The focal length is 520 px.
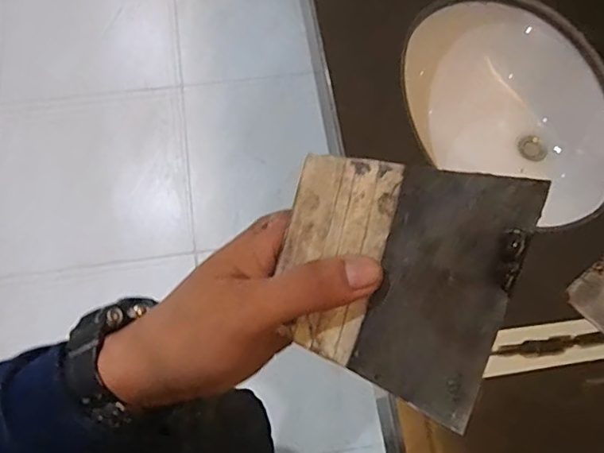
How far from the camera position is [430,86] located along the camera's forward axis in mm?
962

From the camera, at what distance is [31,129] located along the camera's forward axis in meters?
1.773

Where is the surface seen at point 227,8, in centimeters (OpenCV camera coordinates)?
(-27.6, -80.9, 191.8)

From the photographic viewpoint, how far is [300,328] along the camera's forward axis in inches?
9.36

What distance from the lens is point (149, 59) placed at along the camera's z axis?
1844 mm

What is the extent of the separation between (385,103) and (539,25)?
0.942 ft

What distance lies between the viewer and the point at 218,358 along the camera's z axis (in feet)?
0.717

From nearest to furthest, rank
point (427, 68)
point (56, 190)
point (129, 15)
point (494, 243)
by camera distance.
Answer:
point (494, 243) < point (427, 68) < point (56, 190) < point (129, 15)

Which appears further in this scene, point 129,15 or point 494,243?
point 129,15

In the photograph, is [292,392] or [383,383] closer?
[383,383]

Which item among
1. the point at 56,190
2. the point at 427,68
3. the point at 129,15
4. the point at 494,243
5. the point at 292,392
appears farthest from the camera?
the point at 129,15

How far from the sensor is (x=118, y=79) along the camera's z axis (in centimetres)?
181.2

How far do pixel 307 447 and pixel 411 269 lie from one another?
4.233 ft

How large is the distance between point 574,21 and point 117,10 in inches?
64.24

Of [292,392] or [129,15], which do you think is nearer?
[292,392]

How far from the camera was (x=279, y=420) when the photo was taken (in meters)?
1.372

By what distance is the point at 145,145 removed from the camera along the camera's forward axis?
172.5 cm

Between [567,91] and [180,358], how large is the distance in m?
0.885

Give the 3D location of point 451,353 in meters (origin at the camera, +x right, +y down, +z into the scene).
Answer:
(0.065, 0.055, 0.223)

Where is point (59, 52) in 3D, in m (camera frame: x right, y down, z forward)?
(-0.881, -0.633, 1.876)

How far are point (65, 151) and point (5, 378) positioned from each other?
1.633 m

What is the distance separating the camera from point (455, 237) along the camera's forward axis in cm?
22.1

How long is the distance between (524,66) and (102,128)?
1361mm
